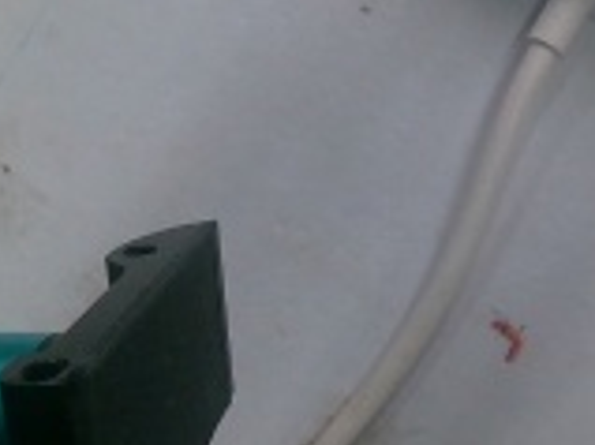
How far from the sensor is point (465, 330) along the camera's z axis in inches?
7.92

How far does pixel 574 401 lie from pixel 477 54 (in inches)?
3.64

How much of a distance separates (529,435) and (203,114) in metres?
0.12

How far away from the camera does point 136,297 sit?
90 mm

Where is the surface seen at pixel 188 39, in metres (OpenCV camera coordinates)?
(-0.027, -0.048, 0.225)

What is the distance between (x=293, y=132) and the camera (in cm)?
21.6

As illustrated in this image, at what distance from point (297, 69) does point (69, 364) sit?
0.496 feet

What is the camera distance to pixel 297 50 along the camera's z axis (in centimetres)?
21.8

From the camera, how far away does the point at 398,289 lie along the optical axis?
20.6 centimetres

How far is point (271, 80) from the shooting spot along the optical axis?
219 mm

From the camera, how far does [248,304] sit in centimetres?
21.4

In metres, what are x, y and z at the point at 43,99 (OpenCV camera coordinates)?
(-0.066, -0.033, 0.233)

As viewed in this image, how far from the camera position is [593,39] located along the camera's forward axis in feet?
0.66

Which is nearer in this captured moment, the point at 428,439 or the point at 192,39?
the point at 428,439

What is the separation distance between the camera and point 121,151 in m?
0.23

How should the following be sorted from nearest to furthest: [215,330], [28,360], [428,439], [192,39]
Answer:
1. [28,360]
2. [215,330]
3. [428,439]
4. [192,39]

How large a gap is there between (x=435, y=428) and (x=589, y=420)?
3.9 cm

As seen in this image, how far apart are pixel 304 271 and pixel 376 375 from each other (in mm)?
33

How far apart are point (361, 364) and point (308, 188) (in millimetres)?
47

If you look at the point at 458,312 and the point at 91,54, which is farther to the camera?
the point at 91,54

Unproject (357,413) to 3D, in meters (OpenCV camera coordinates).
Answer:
(0.015, 0.048, 0.203)

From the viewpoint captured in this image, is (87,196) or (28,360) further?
(87,196)

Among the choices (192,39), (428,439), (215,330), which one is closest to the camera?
(215,330)
